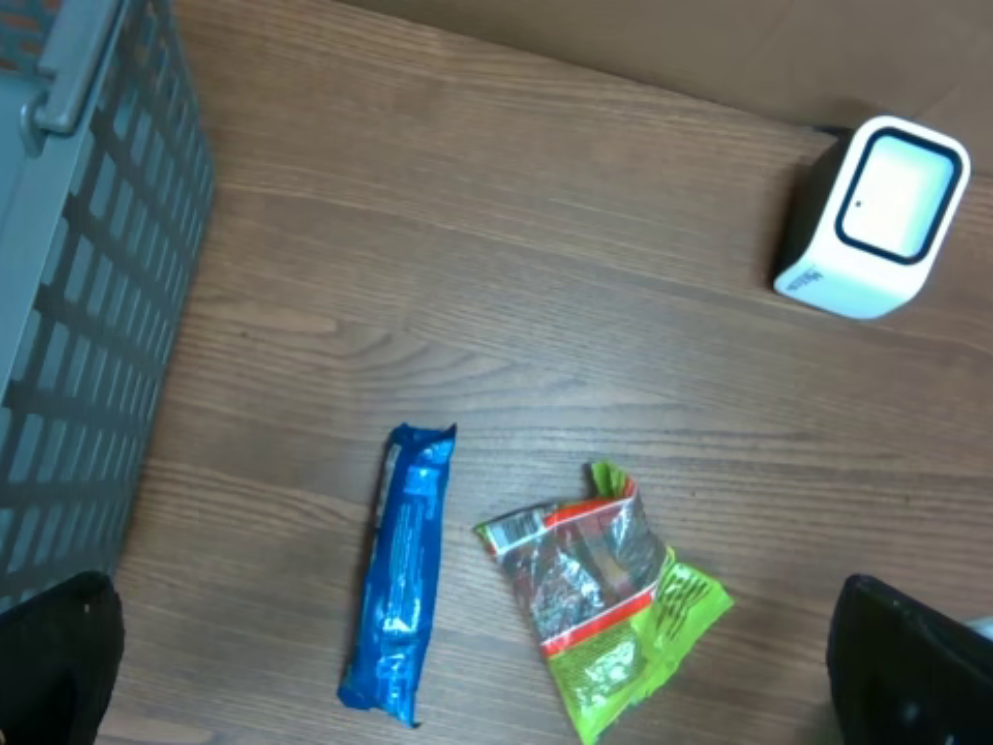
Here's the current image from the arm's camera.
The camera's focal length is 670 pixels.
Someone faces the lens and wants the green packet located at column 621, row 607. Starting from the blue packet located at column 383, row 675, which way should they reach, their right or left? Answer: left
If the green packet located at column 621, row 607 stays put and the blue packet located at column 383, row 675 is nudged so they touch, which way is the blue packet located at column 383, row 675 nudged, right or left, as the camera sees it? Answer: right
